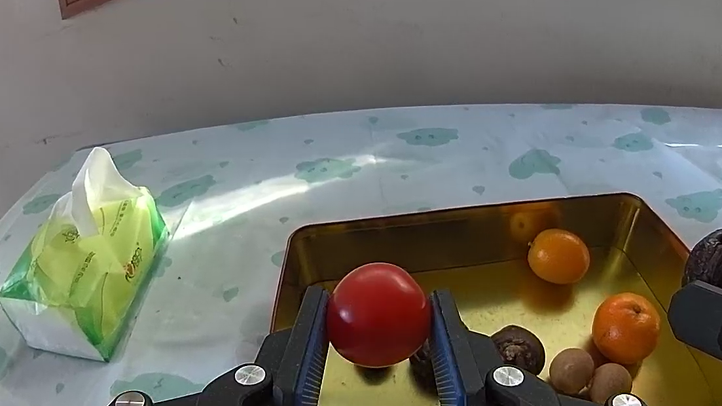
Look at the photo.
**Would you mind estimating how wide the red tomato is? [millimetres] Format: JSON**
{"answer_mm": 30}

